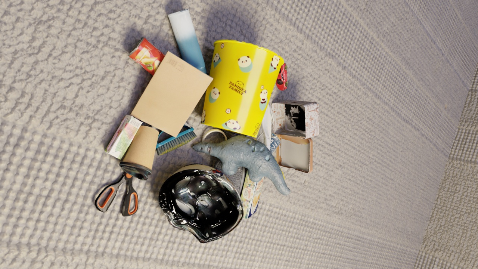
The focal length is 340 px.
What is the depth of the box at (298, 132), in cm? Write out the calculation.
Edges: (295, 101), (297, 170)
Physical size parallel to the image plane: about 26.6 cm
Apparent size = sqrt((297 - 295)^2 + (170 - 101)^2) = 69 px
Depth = focal length * physical size / apparent size = 340 * 26.6 / 69 = 131.1 cm
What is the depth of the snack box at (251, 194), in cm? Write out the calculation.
Edges: (247, 170), (245, 218)
Physical size parallel to the image plane: about 17.4 cm
Apparent size = sqrt((247 - 245)^2 + (218 - 170)^2) = 48 px
Depth = focal length * physical size / apparent size = 340 * 17.4 / 48 = 123.2 cm
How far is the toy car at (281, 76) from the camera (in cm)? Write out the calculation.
Edges: (283, 63), (284, 90)
Physical size parallel to the image plane: about 10.2 cm
Apparent size = sqrt((284 - 283)^2 + (90 - 63)^2) = 27 px
Depth = focal length * physical size / apparent size = 340 * 10.2 / 27 = 128.4 cm
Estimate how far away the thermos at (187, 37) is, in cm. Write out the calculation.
Edges: (183, 9), (204, 73)
Physical size parallel to the image plane: about 20.3 cm
Apparent size = sqrt((204 - 183)^2 + (73 - 9)^2) = 67 px
Depth = focal length * physical size / apparent size = 340 * 20.3 / 67 = 103.0 cm
